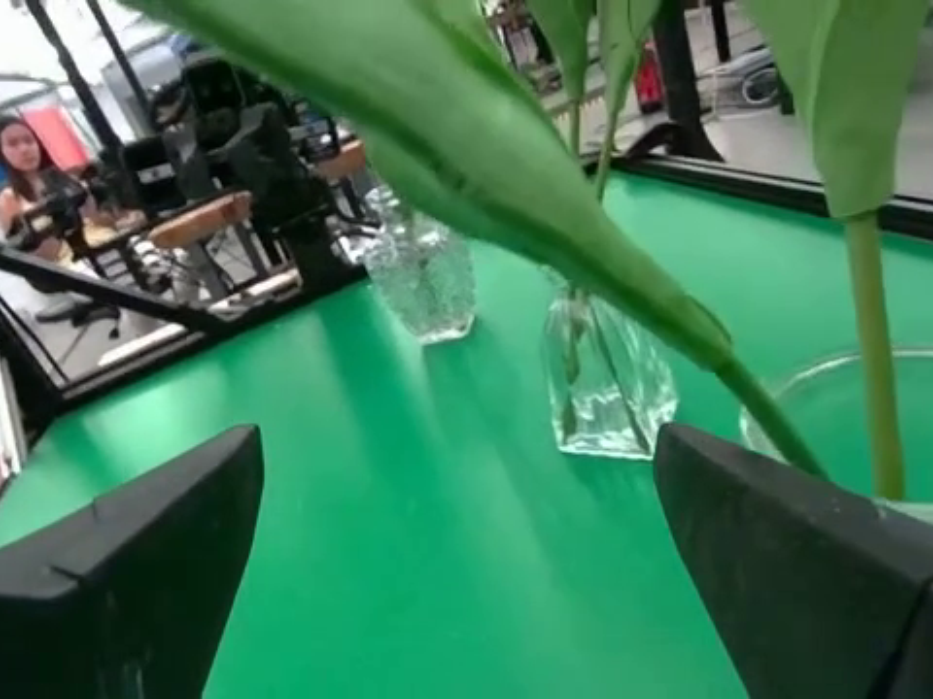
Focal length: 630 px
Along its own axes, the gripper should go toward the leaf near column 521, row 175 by 0.1 inches to the right and 1.9 inches up.
